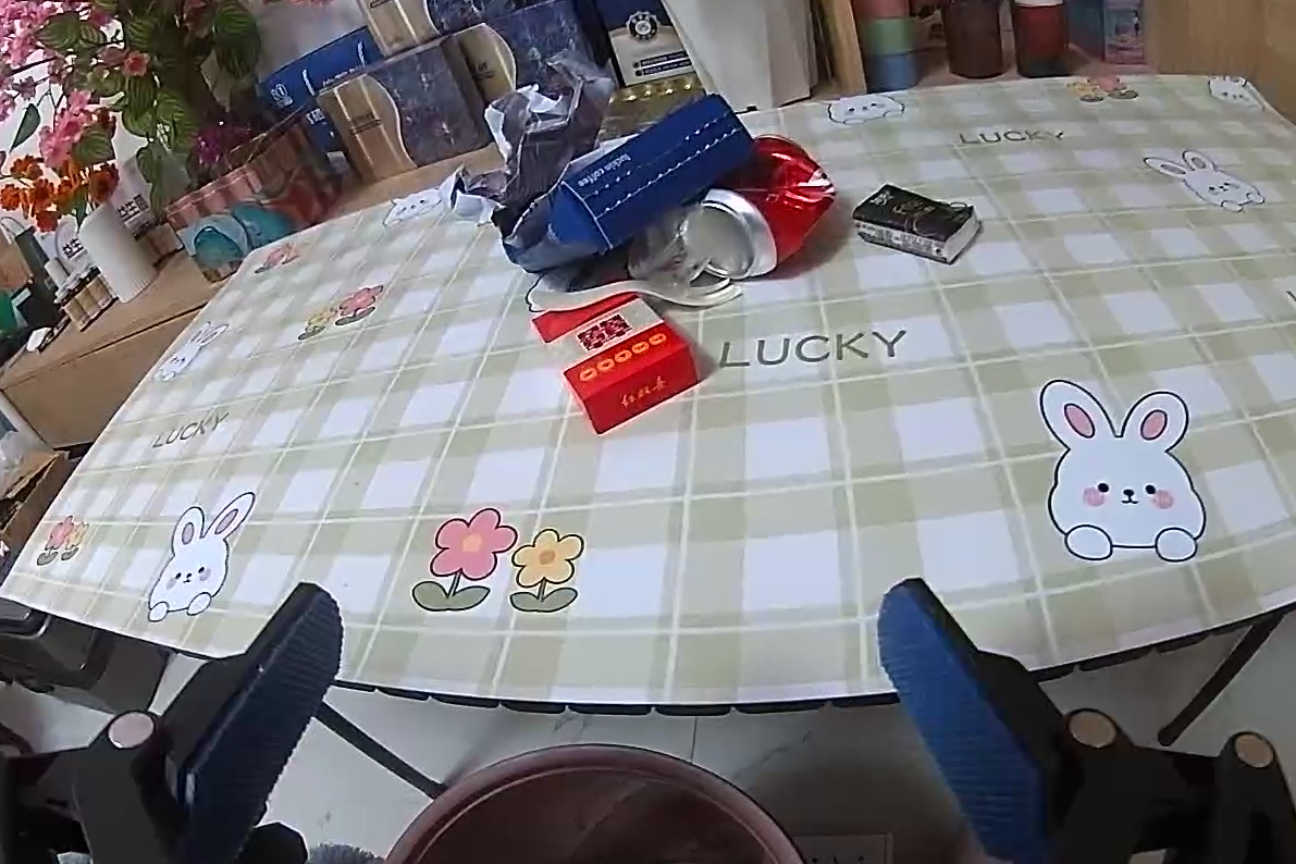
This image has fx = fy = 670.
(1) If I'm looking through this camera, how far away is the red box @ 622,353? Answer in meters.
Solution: It's 0.319 m away.
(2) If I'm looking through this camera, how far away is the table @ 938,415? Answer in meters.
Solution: It's 0.262 m away.
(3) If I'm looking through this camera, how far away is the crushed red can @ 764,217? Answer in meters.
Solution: It's 0.340 m away.
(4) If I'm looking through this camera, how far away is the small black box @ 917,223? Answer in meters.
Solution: It's 0.338 m away.
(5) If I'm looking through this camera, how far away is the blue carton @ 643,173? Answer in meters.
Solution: It's 0.333 m away.
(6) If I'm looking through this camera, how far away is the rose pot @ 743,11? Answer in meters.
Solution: It's 0.576 m away.
